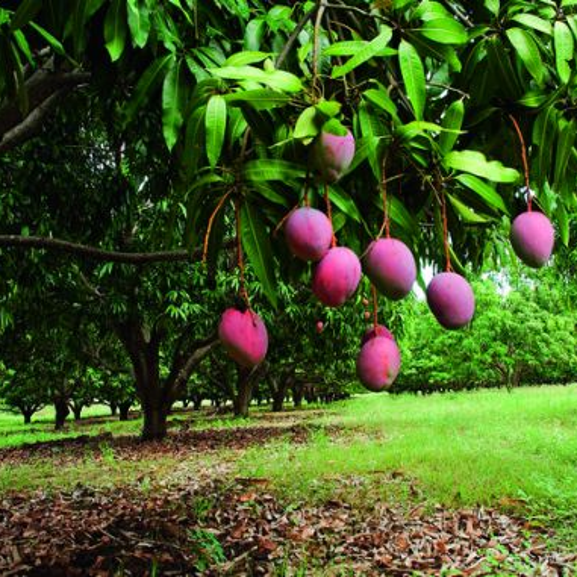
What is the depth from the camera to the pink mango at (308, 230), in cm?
95.0
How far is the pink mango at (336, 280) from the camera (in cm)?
94.2
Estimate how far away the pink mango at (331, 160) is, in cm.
96.1
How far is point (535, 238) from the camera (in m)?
1.082
